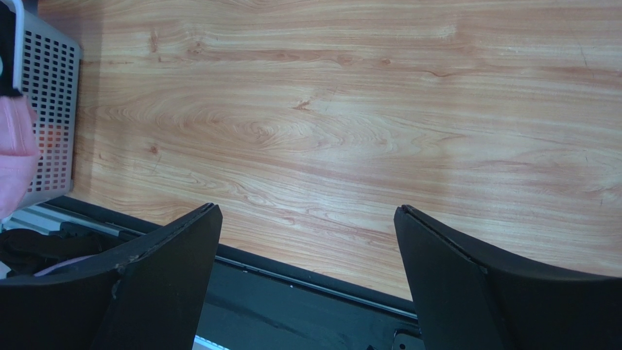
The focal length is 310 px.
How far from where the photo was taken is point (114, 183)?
0.534 meters

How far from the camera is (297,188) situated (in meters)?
0.398

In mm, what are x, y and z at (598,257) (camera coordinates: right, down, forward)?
(265, 76, 282)

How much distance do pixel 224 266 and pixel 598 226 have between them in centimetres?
42.3

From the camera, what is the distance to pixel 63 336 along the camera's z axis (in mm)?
59

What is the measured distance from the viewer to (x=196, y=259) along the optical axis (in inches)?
4.68

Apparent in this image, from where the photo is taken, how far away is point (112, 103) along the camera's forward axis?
1.741 ft

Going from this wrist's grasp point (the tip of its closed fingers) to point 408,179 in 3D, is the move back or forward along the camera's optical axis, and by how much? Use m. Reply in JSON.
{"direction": "forward", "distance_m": 0.196}

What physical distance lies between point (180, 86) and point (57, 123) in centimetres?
24.4

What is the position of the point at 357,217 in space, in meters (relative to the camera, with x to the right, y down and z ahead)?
(0.059, 0.050, 0.369)

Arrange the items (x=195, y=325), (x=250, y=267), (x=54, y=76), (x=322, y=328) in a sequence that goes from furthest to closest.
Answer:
(x=54, y=76) → (x=250, y=267) → (x=322, y=328) → (x=195, y=325)

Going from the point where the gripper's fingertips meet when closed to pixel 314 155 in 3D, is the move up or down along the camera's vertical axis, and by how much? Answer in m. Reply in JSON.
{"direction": "up", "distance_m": 0.040}

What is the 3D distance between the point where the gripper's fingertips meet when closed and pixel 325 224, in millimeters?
240

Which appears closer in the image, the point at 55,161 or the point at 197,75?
the point at 197,75

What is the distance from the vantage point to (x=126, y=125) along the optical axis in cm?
51.8

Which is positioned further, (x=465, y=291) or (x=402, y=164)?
(x=402, y=164)

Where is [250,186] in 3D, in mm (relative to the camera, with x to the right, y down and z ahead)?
(-76, 17, 425)

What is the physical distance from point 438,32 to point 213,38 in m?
0.298

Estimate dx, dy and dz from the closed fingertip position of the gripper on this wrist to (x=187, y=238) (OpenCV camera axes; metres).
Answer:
(-0.042, 0.006, -0.038)

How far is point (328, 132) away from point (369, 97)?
62 millimetres

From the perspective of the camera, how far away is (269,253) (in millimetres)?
416

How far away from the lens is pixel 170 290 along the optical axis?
0.324 ft

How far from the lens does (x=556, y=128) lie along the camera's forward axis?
0.956 feet

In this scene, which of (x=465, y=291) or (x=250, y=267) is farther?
(x=250, y=267)

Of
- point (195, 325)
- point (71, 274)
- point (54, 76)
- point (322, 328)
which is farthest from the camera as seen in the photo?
point (54, 76)

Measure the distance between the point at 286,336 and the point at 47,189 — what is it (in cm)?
47.0

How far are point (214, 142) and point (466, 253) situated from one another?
0.409 metres
